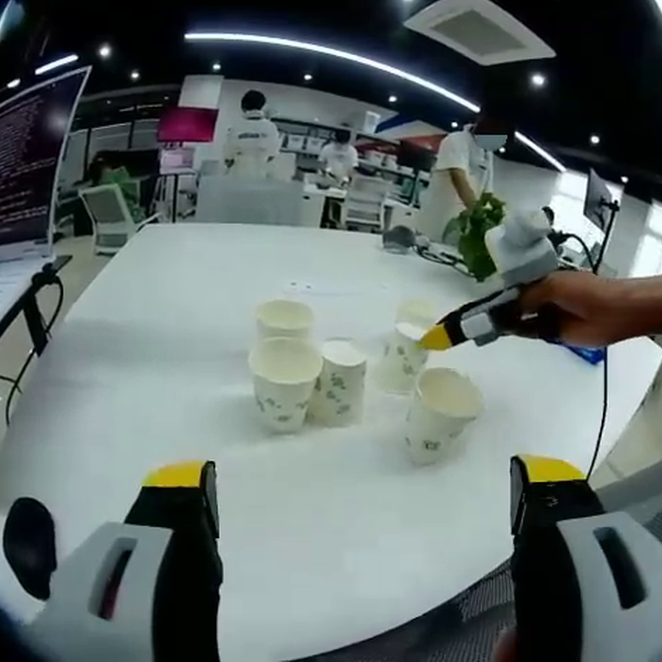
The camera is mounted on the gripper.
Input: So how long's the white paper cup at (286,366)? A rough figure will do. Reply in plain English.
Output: It measures roughly 4in.
